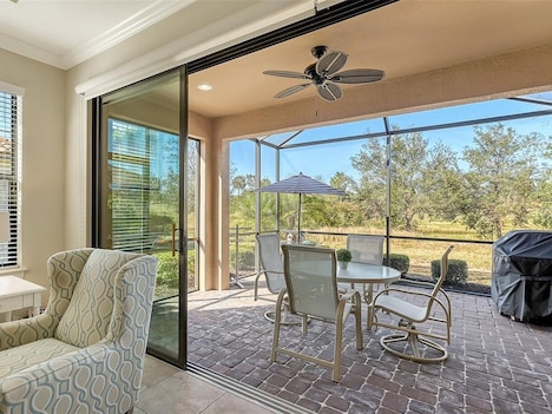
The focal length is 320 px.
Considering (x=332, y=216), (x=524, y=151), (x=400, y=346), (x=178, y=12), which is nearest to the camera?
(x=178, y=12)

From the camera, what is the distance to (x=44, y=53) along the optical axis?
3.12 meters

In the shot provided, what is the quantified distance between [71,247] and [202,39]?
2604mm

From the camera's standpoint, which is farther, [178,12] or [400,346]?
[400,346]

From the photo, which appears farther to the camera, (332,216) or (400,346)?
(332,216)

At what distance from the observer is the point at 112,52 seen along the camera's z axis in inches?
116

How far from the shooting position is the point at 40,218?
10.2ft

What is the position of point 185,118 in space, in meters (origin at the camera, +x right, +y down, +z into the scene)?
(-0.77, -0.74, 2.59)

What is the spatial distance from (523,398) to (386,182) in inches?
169

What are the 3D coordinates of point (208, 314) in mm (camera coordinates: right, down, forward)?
(-905, 1401, 4077)

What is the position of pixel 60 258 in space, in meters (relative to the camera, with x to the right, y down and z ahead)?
(-1.54, 0.37, 2.09)

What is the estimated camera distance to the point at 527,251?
4349 millimetres

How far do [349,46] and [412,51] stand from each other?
638mm

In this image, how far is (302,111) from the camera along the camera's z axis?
463 centimetres

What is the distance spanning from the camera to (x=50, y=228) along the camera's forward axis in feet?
10.5

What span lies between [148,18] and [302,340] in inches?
133

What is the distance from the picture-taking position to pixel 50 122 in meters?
3.22

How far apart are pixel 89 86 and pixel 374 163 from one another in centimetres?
516

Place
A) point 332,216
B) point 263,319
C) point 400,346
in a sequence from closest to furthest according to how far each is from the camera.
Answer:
point 400,346, point 263,319, point 332,216

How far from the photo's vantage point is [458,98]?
146 inches

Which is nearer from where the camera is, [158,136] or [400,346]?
[158,136]

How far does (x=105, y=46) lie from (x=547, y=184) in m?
6.42

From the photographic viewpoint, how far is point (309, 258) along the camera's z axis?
2.74m
